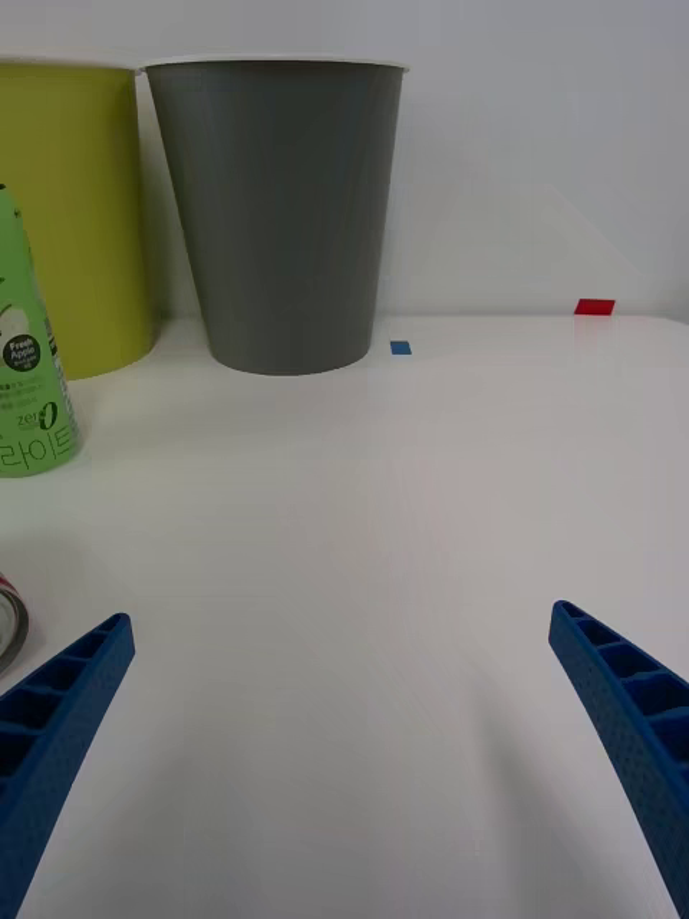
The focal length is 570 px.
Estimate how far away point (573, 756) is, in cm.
19.9
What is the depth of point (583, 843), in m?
0.17
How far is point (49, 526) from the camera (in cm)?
31.0
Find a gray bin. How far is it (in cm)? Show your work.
Position in the image: (283, 198)
Edge pixels: (275, 61), (275, 374)
Size in pixels = 374 - 61 = 313 px
True size: about 22.5 cm
Distance = focal length * true size / size in pixels = 570 * 22.5 / 313 = 41.0 cm
